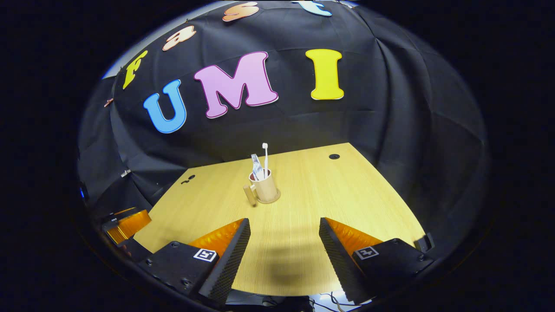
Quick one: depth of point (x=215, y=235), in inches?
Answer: 4.0 inches.
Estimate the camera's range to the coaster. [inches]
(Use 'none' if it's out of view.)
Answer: 17.8 inches.
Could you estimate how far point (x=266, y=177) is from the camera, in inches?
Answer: 17.0 inches.
